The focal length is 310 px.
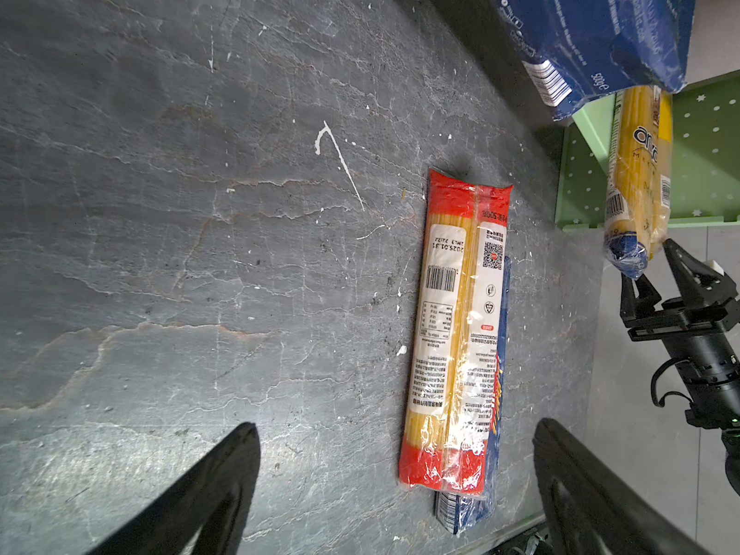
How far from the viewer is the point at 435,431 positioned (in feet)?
0.929

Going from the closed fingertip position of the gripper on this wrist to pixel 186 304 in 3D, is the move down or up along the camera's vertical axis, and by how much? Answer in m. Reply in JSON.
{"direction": "up", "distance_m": 0.033}

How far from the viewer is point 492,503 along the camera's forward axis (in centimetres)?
34.1

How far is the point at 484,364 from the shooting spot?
29.0 cm

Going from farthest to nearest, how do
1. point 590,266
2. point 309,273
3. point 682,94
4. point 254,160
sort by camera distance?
point 590,266
point 682,94
point 309,273
point 254,160

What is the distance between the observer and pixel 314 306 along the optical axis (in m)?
0.238

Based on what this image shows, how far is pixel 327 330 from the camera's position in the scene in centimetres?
24.6

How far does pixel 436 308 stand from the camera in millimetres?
285

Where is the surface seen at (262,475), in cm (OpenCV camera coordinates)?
(-7.0, 12.3, 22.1)

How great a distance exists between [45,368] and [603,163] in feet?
1.447

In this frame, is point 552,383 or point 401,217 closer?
point 401,217

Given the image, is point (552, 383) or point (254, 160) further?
point (552, 383)

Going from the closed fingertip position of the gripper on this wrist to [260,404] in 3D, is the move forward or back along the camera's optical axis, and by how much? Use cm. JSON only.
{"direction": "forward", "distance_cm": 12.2}

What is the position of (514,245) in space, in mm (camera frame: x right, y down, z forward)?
(209, -44, 425)

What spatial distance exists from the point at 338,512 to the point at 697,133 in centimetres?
61.9

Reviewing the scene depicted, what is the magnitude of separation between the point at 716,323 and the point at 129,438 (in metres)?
0.507

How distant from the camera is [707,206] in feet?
1.198

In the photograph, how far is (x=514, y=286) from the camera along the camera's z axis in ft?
1.409

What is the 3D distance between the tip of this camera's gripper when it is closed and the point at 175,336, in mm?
148

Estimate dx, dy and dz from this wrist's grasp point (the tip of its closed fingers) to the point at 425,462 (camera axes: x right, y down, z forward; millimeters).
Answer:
(43, 108, 185)

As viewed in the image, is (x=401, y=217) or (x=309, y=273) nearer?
(x=309, y=273)

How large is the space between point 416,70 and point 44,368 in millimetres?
326

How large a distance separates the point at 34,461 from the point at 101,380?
36 millimetres

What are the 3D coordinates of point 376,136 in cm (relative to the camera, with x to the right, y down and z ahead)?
(0.7, -11.5, 26.5)

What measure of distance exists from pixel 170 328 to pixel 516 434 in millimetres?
461

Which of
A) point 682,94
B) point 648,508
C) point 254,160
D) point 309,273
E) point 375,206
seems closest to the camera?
point 648,508

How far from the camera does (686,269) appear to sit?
1.040 feet
